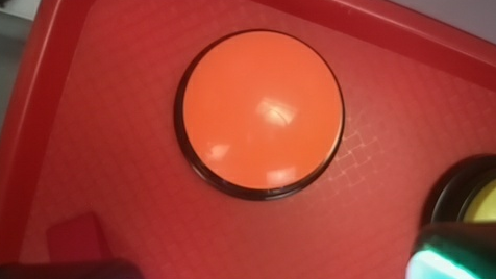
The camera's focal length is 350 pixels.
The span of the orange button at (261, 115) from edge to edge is 7.3cm.
